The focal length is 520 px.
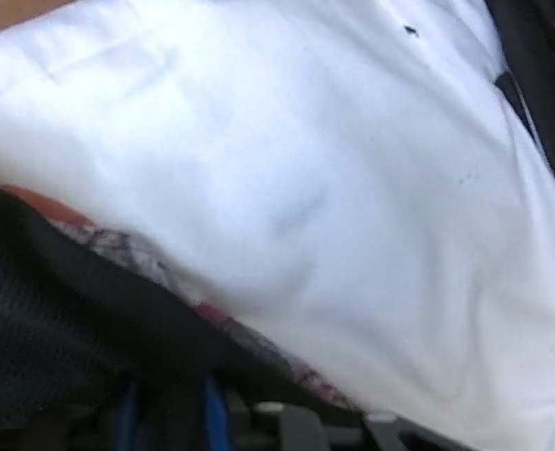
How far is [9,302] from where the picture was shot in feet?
0.360

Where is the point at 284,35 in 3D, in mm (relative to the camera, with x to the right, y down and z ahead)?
(4, -62, 163)

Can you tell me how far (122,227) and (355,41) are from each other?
10.2 centimetres

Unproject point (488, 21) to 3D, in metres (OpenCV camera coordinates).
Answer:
(0.098, -0.091, 0.207)

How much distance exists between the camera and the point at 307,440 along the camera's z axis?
81 millimetres

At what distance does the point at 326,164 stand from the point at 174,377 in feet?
0.267

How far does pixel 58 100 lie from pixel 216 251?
0.073 m

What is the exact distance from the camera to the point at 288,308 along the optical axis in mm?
166

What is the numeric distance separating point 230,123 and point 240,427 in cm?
10.0

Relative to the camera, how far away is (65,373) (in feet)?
0.387

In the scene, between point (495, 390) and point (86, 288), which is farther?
point (495, 390)

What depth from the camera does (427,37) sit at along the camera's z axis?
0.191 metres

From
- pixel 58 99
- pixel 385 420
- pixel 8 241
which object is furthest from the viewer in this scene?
pixel 58 99

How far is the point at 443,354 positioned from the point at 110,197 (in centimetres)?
12.4

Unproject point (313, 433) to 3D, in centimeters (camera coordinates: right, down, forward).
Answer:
(0.7, 3.5, 8.4)

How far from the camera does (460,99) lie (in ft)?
0.601

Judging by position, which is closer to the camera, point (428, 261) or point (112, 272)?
point (112, 272)

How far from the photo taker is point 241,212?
0.165 meters

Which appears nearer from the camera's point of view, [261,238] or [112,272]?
[112,272]

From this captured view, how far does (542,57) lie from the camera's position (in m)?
0.184

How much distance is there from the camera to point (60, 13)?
166 millimetres

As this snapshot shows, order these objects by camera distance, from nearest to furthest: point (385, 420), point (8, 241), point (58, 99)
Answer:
point (385, 420)
point (8, 241)
point (58, 99)

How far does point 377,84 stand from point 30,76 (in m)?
0.118
